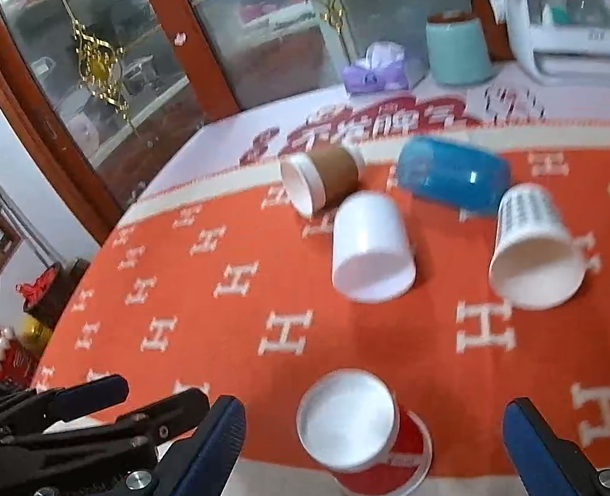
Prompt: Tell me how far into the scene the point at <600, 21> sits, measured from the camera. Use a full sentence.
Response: The depth of the point at <600, 21> is 16.2in.

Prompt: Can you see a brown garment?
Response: no

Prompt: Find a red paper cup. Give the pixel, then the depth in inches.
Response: <367, 451>, 6.4in

